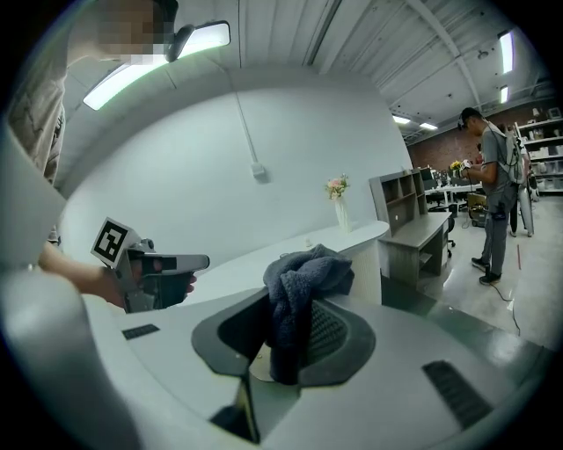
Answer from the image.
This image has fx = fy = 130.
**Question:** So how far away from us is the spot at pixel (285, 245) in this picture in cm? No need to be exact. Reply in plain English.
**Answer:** Looks like 89 cm.

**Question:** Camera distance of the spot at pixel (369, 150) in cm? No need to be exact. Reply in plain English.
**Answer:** Approximately 118 cm.

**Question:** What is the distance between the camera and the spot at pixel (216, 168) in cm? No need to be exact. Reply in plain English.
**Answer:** Looks like 91 cm.

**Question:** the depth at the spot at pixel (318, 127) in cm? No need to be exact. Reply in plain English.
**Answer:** It's 106 cm away.

